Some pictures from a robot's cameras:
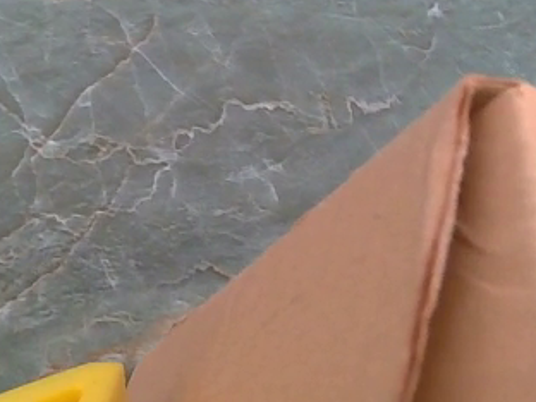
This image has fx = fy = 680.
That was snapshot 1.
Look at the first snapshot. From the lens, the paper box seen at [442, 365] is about 6 cm away.
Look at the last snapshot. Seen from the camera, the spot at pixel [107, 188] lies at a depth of 14 cm.
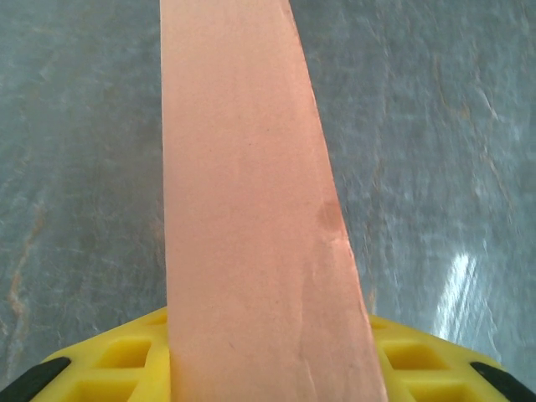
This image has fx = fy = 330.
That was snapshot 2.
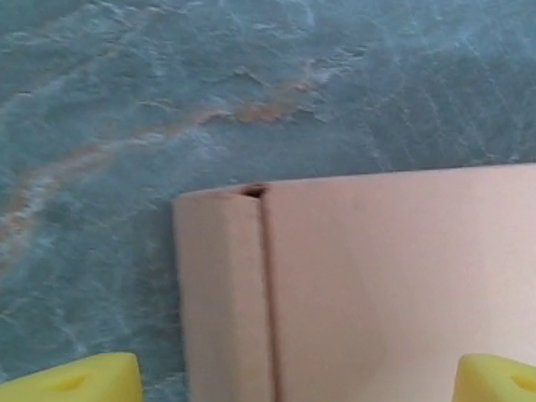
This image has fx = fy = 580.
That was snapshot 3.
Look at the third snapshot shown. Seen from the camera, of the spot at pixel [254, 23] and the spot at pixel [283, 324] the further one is the spot at pixel [254, 23].
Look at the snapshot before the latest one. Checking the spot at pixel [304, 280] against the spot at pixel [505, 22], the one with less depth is the spot at pixel [304, 280].
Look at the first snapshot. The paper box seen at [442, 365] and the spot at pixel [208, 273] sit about 9 cm from each other.
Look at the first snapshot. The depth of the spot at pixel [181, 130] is 16 cm.
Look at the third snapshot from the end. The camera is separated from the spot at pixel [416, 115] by 19 cm.
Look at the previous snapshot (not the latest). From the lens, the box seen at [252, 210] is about 7 cm away.
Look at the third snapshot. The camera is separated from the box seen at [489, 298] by 12 cm.
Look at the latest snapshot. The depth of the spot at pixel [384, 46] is 16 cm.
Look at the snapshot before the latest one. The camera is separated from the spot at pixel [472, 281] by 24 cm.
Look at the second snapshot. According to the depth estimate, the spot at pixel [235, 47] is 9 cm from the camera.
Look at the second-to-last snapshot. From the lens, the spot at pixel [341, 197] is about 27 cm away.
